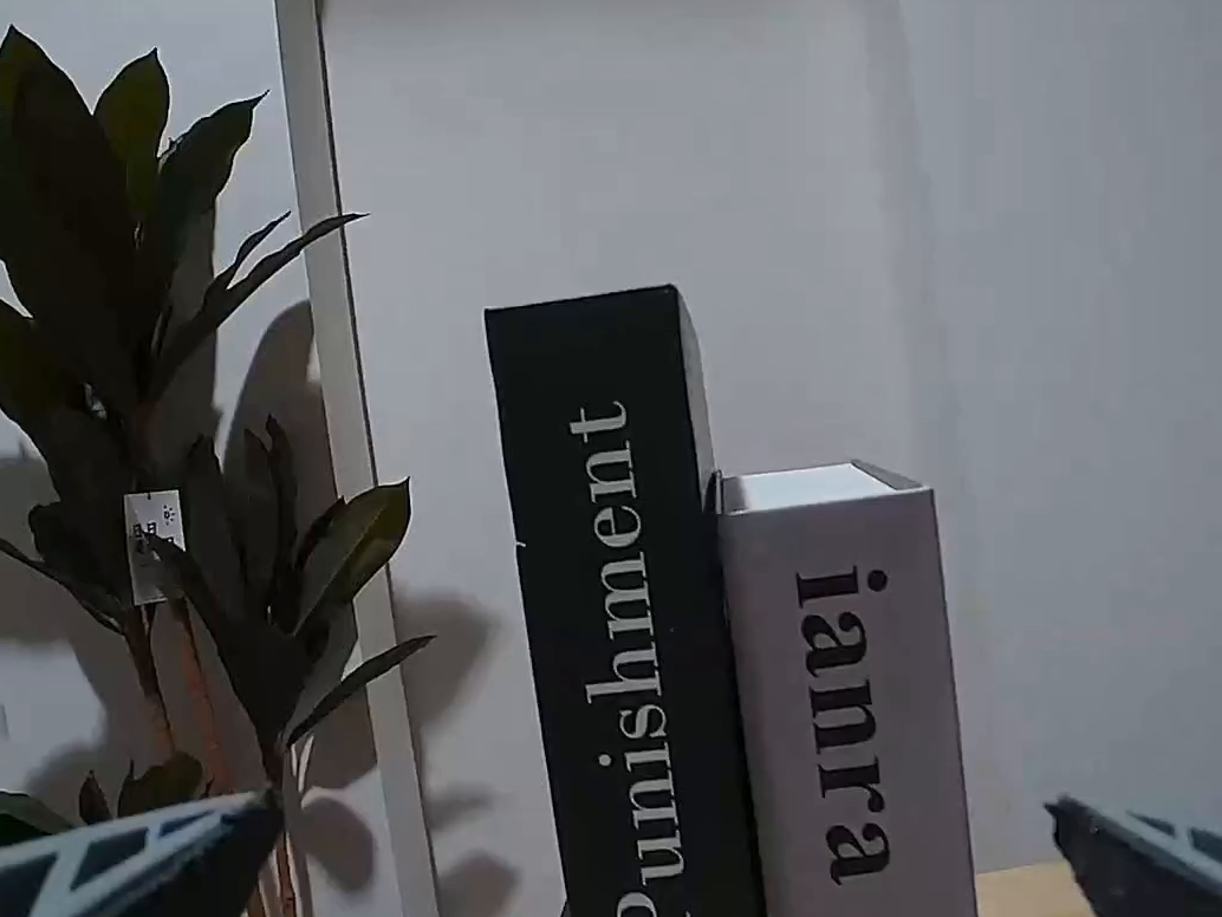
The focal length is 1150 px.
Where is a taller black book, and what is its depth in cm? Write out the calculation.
Pixel: (590, 377)
Opposite edges: (565, 877), (755, 852)
Span in pixels = √((755 − 565)² + (877 − 852)²) = 192 px
True span ≈ 4.1 cm
Depth = focal length × true span / span in pixels = 1150 × 4.1 / 192 = 24.6 cm
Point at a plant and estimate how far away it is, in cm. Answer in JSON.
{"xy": [97, 214], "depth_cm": 116.0}
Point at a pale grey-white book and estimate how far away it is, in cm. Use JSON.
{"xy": [832, 555], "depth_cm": 24.2}
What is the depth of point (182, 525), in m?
1.33
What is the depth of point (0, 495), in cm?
144.8
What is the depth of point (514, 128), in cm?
163.0
